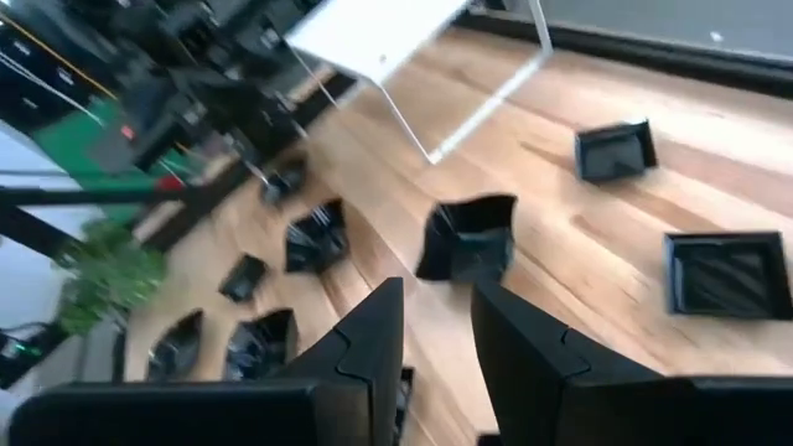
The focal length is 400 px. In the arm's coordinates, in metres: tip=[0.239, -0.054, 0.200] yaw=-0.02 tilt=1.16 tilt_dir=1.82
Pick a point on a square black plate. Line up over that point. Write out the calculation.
Square black plate: pixel (725, 266)
Going straight down, the gripper lands: below the image
Gap right in the image ≈ 0.110 m
Gap up in the image ≈ 0.093 m
Image right, in the arm's axes = (cos(yaw), sin(yaw)) = (cos(-0.02), sin(-0.02)) = (1.000, -0.020)
Image up, in the arm's axes = (-sin(yaw), cos(yaw)) = (0.020, 1.000)
Move = gap right × image right + gap up × image up = 0.110 × (1.000, -0.020) + 0.093 × (0.020, 1.000) = (0.112, 0.091) m
Target = tip + move = (0.239, -0.054) + (0.112, 0.091) = (0.351, 0.037) m
Distance to move = √(0.112² + 0.091²) = 0.144 m
Lined up already (within 0.02 m)? 0.144 ≥ 0.02, so no
